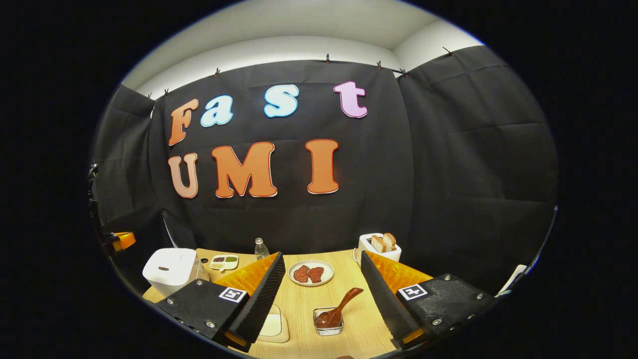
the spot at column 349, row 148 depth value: 80.8 cm
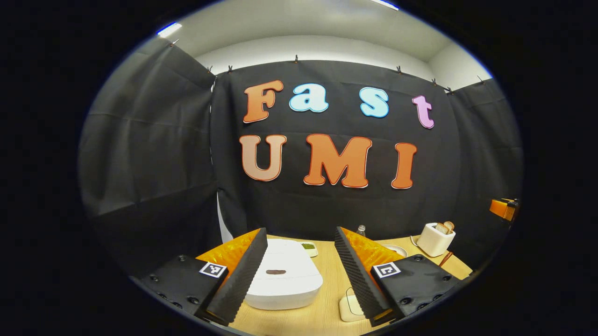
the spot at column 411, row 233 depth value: 71.7 cm
